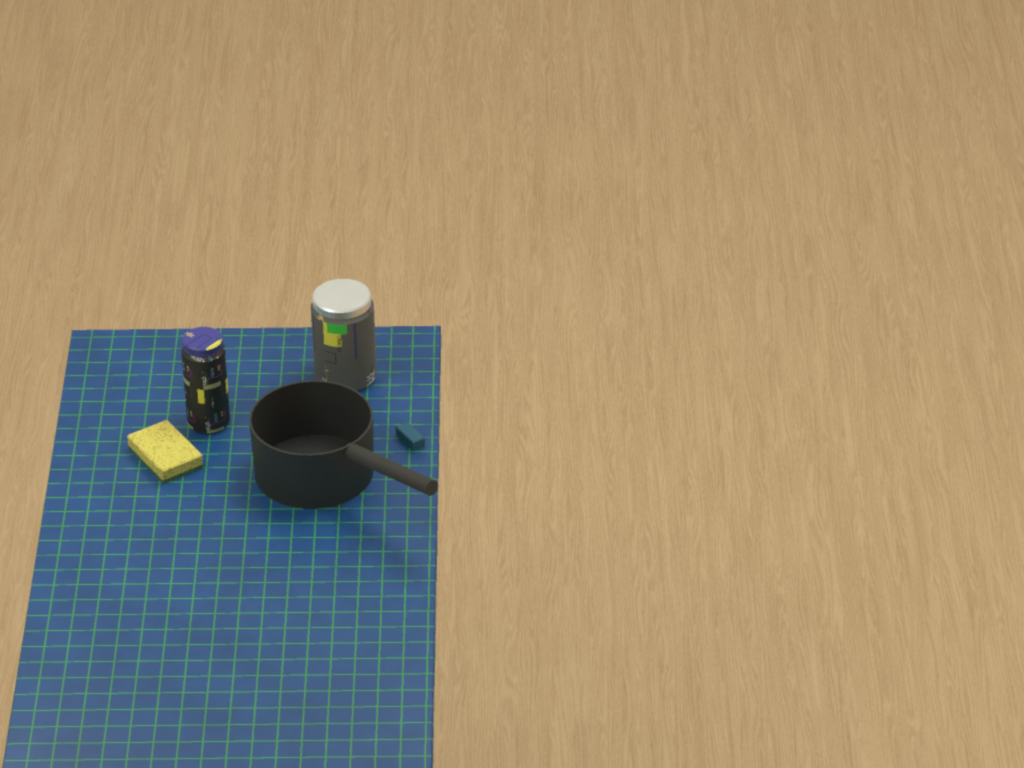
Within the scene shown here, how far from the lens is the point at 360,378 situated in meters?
5.15

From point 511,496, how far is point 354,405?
4.211 feet

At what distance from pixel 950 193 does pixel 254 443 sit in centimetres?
243.8

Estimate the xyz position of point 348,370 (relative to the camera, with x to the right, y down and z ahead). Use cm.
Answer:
(-23.2, -1.9, 513.7)

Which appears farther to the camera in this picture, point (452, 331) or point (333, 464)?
point (452, 331)

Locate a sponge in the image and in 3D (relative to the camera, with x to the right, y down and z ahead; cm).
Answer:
(165, 451), at (-48.0, 9.3, 502.2)

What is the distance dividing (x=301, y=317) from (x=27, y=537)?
776 millimetres

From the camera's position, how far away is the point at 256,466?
4.97 meters

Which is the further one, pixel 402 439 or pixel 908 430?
pixel 908 430

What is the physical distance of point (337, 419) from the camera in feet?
16.60

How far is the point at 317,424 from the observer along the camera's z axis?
507.2 centimetres

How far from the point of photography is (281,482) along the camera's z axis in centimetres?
493.9

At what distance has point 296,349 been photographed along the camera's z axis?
5.25 m

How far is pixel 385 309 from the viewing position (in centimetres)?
673.1

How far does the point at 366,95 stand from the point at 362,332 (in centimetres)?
228.0

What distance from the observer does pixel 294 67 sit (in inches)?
292.10

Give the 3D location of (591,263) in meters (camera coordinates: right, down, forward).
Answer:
(0.150, -0.227, 6.844)
